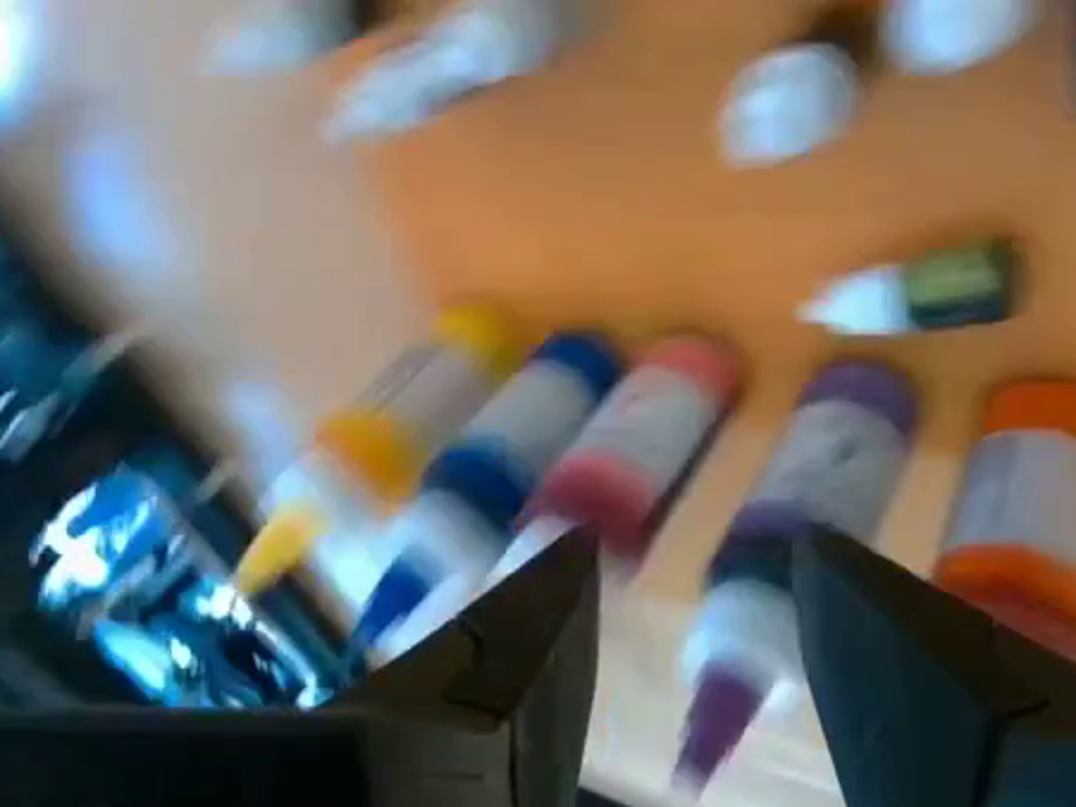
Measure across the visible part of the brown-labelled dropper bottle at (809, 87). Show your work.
Physical size ≈ 4.2 cm
Edges: (723, 149), (874, 41)
Size in the image = √((874 − 723)² + (149 − 41)²) = 186 px
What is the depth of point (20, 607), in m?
0.44
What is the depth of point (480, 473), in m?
0.23
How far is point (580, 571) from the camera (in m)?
0.09
